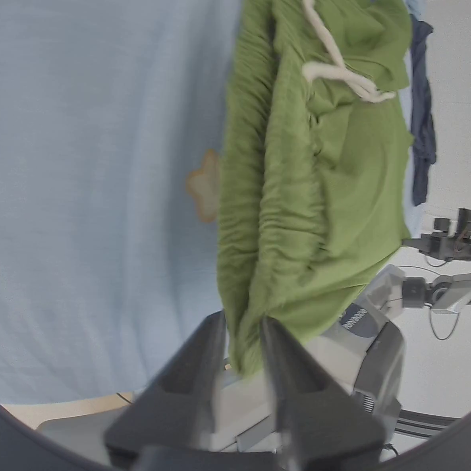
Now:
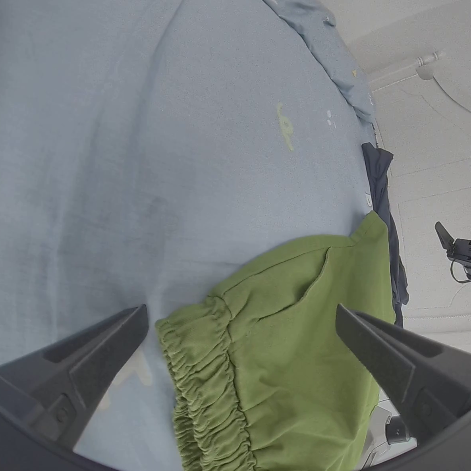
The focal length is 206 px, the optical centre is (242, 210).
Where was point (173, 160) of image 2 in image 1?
out of view
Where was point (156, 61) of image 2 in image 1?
out of view
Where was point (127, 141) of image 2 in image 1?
out of view
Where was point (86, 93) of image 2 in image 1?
out of view
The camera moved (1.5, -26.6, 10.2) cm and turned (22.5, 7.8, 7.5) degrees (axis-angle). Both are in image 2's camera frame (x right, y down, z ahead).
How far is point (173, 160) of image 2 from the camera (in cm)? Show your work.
Match in image 1: out of view, so can't triangulate
Depth by eye ≈ 10.0 cm
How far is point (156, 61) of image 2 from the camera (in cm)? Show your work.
Match in image 1: out of view, so can't triangulate
Depth by eye ≈ 10.1 cm
